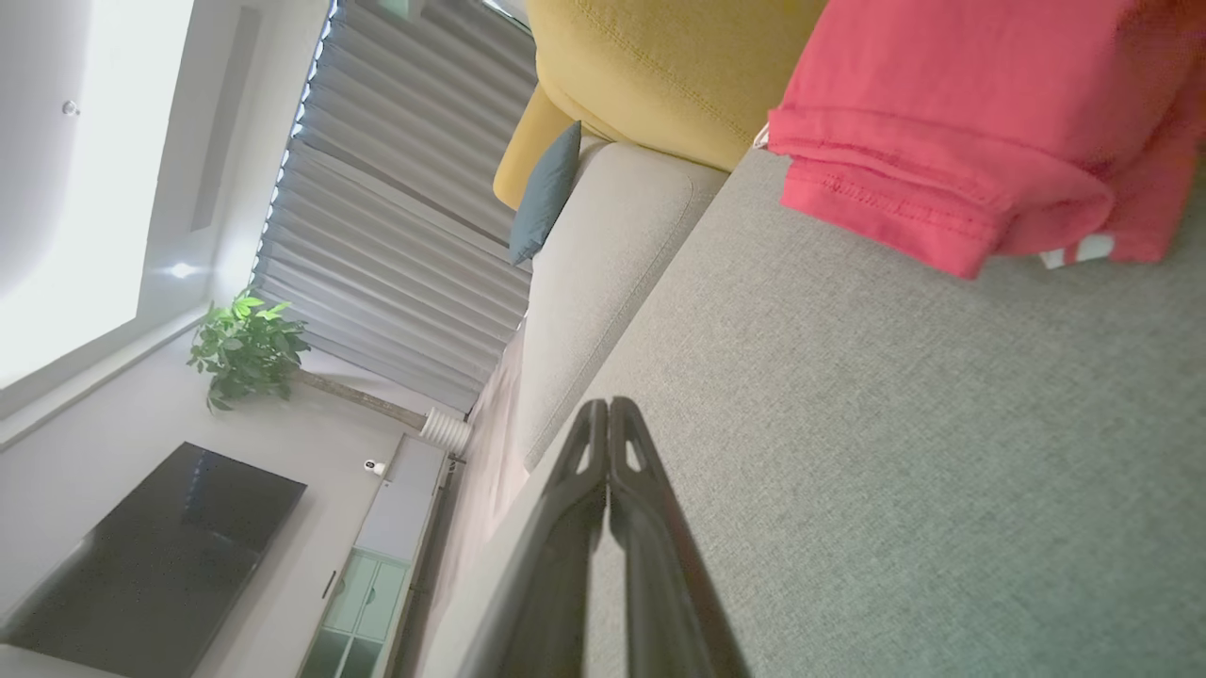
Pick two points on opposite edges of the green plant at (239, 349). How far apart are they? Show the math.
Physical span ≈ 70.7 cm
Opposite edges: (190, 359), (300, 338)
Span in the image = √((300 − 190)² + (359 − 338)²) = 112 px
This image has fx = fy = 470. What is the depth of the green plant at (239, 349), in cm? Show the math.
Distance from the camera = focal length × physical span ÷ span in the image = 470 × 70.7 ÷ 112 = 296.7 cm
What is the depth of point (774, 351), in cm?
23.5
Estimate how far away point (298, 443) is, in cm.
313.8
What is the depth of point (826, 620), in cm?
16.1
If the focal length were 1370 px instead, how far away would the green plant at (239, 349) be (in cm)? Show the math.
Distance from the camera = focal length × physical span ÷ span in the image = 1370 × 70.7 ÷ 112 = 864.8 cm
